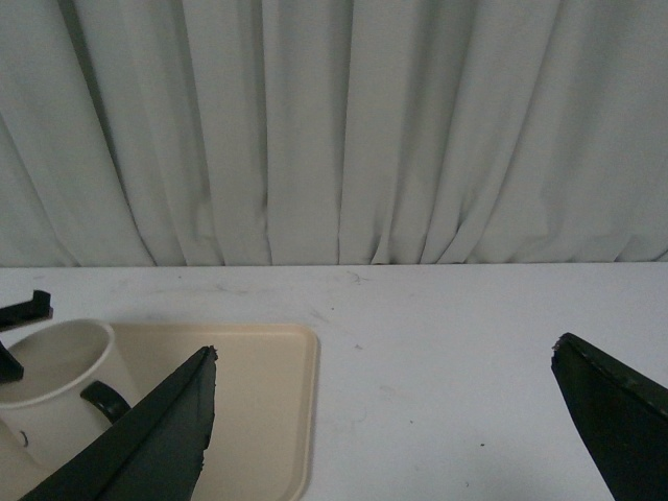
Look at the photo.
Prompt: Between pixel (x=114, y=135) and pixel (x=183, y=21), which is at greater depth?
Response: Pixel (x=114, y=135)

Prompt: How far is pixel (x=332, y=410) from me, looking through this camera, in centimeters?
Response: About 40.2 centimetres

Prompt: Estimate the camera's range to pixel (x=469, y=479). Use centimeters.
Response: About 34.3 centimetres

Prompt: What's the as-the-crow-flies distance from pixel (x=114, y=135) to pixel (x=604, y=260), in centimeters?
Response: About 71.7 centimetres

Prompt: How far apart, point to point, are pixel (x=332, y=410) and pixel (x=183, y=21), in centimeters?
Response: About 43.3 centimetres

